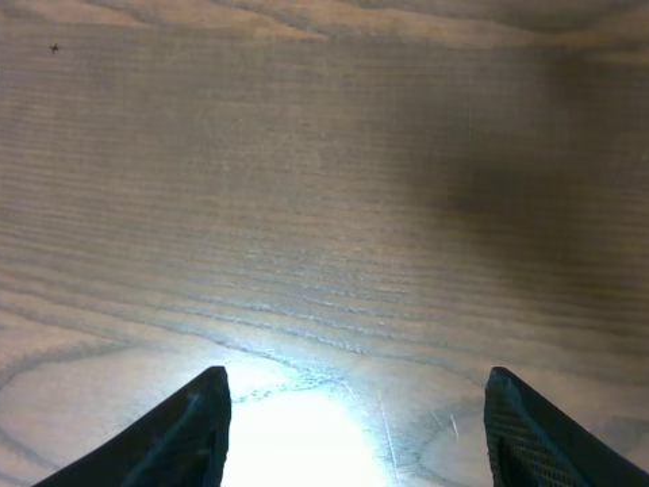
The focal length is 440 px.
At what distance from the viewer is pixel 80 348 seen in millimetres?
248

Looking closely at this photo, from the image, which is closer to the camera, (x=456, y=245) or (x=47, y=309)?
(x=456, y=245)

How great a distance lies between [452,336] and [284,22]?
0.634 feet

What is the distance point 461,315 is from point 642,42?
0.171 meters

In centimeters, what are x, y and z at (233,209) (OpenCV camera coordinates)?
(-4.9, -1.9, 24.1)

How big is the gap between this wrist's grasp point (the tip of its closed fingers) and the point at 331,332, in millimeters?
133

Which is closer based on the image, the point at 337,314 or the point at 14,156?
the point at 337,314

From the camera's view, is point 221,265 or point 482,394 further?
point 221,265

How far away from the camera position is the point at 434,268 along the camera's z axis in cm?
22.2

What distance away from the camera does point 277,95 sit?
0.243 meters

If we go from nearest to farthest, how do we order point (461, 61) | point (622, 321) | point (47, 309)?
1. point (622, 321)
2. point (461, 61)
3. point (47, 309)

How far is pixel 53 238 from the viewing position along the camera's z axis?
0.256m

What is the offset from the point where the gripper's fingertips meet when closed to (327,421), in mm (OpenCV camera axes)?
(-5, 56, 130)

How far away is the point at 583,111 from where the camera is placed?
0.216 metres

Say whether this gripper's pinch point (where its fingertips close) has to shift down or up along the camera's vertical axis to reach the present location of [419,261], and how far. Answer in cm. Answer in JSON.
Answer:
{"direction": "up", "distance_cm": 2.5}

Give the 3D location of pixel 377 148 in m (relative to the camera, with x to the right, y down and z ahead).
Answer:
(0.029, -0.051, 0.232)

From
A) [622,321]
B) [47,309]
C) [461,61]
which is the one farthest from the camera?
[47,309]

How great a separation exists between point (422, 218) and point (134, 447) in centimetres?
18.4

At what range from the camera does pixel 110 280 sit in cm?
24.9

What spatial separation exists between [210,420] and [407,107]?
0.631ft

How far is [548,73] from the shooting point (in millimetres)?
221

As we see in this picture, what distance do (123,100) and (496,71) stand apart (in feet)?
0.681

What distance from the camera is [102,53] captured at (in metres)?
0.261

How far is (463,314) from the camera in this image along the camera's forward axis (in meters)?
0.218

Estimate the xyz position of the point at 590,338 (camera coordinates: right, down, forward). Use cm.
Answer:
(13.2, 4.7, 20.7)

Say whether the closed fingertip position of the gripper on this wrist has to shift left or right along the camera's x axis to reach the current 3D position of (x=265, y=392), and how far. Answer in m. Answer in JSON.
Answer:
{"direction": "left", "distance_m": 0.037}

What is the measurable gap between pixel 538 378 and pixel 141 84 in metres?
0.266
